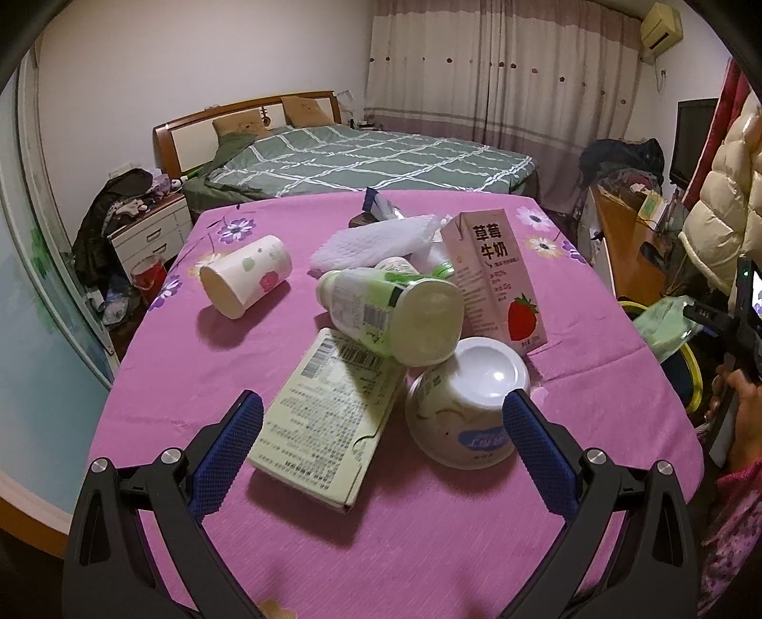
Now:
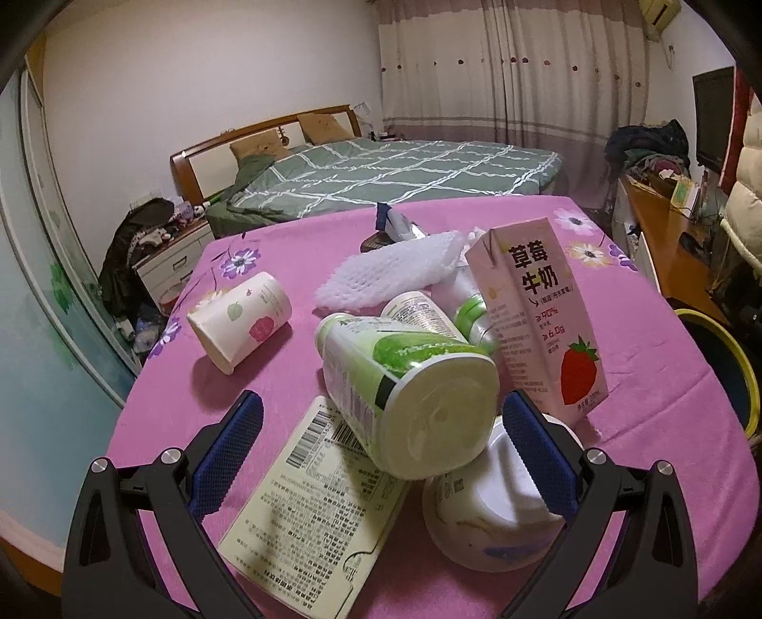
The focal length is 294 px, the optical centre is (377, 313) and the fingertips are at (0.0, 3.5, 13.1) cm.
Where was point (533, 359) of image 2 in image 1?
[487, 305]
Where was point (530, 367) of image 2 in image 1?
[485, 311]
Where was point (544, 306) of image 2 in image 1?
[496, 268]
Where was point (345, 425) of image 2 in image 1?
[348, 346]
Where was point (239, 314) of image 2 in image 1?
[251, 266]
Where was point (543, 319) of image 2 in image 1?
[495, 277]
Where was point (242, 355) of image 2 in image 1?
[252, 301]
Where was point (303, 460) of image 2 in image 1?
[315, 372]
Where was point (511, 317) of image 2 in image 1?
[472, 275]
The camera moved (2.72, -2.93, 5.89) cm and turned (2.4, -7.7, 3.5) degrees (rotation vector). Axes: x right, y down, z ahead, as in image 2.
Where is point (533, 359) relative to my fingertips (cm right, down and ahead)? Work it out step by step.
In image 1: (487, 305)
Lens distortion: too large to triangulate
Depth by eye ≈ 14.4 cm
Right of the camera ≈ 8.6 cm
Down from the camera ≈ 2.5 cm
Offset = (right, down, depth) − fingertips = (8.6, 2.5, 14.4) − (0.0, 3.5, 13.1) = (8.6, -1.0, 1.3) cm
Would the fingertips close on that exact spot? no
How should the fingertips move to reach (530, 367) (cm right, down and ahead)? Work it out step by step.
In image 1: (485, 311)
Lens distortion: too large to triangulate
Depth by eye ≈ 14.8 cm
Right of the camera ≈ 8.6 cm
Down from the camera ≈ 3.0 cm
Offset = (right, down, depth) − fingertips = (8.6, 3.0, 14.8) − (0.0, 3.5, 13.1) = (8.6, -0.5, 1.7) cm
Would the fingertips close on that exact spot? no
